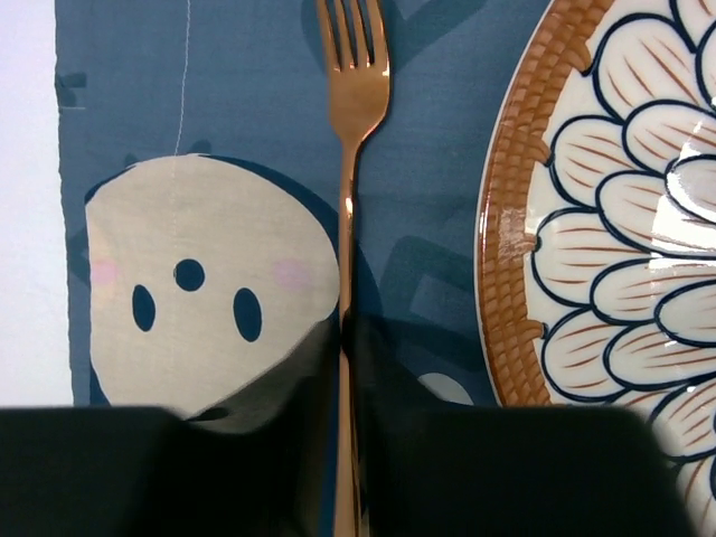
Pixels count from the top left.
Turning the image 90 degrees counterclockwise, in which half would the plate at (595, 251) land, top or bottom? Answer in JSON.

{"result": "top"}

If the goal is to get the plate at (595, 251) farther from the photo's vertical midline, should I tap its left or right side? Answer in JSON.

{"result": "left"}

